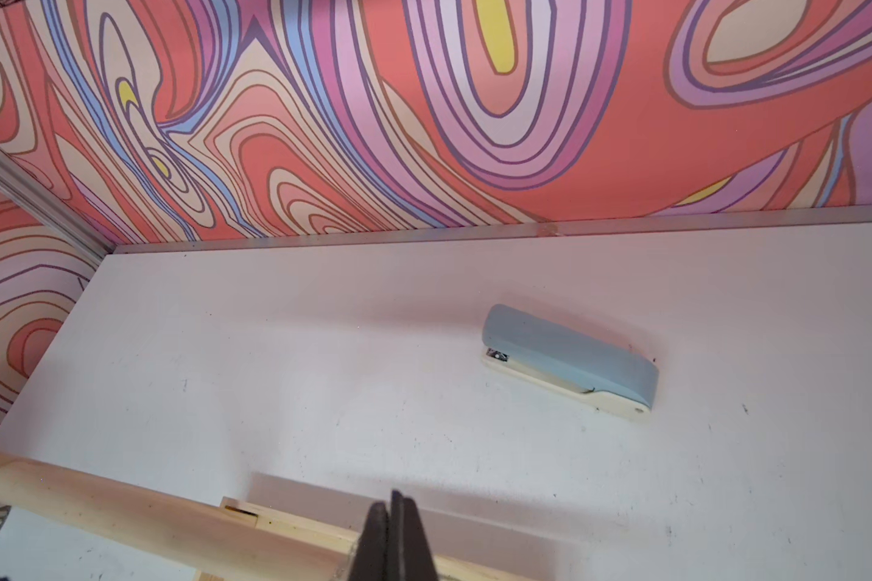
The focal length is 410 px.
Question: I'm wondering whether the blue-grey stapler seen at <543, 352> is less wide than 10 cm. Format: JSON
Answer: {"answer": true}

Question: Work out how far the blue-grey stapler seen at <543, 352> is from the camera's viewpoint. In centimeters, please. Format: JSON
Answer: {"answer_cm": 35.6}

